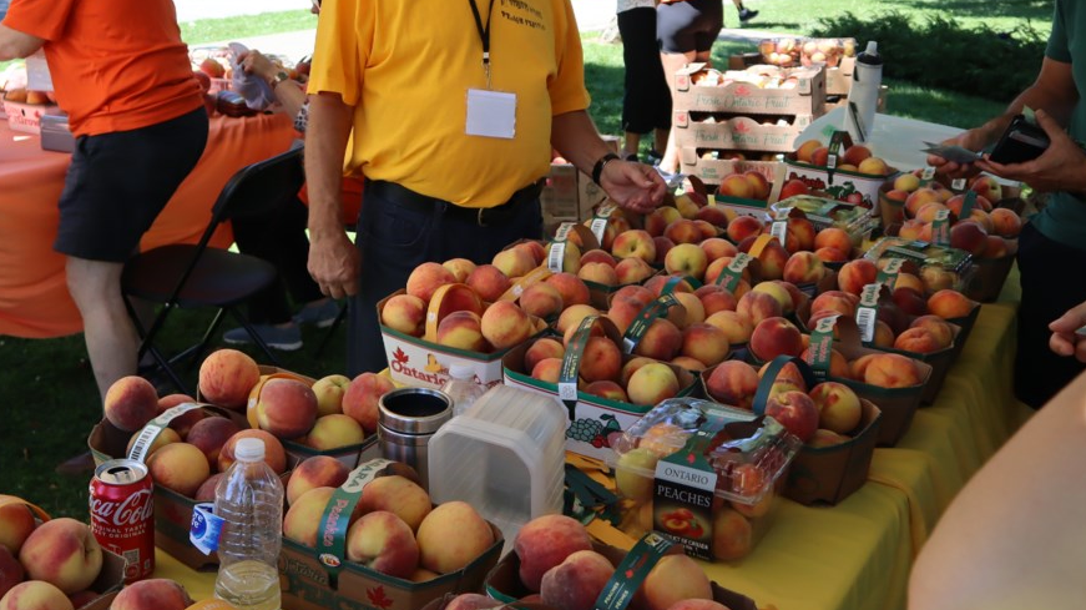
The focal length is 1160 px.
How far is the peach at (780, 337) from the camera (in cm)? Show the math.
Edges: (749, 341), (805, 340)
True size ≈ 10.9 cm
Size in the image = √((805 − 749)² + (341 − 340)²) = 56 px
Distance from the camera = focal length × true size / size in the image = 1160 × 10.9 / 56 = 225.8 cm
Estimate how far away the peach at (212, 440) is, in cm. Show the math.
Edges: (237, 424), (213, 471)
True size ≈ 8.2 cm
Size in the image = √((237 − 213)² + (471 − 424)²) = 53 px
Distance from the camera = focal length × true size / size in the image = 1160 × 8.2 / 53 = 179.5 cm
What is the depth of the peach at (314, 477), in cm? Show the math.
Edges: (285, 493), (349, 468)
True size ≈ 10.2 cm
Size in the image = √((349 − 285)² + (493 − 468)²) = 69 px
Distance from the camera = focal length × true size / size in the image = 1160 × 10.2 / 69 = 171.5 cm
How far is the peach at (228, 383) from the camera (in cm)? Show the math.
Edges: (198, 378), (260, 378)
True size ≈ 10.8 cm
Size in the image = 260 − 198 = 62 px
Distance from the camera = focal length × true size / size in the image = 1160 × 10.8 / 62 = 202.1 cm
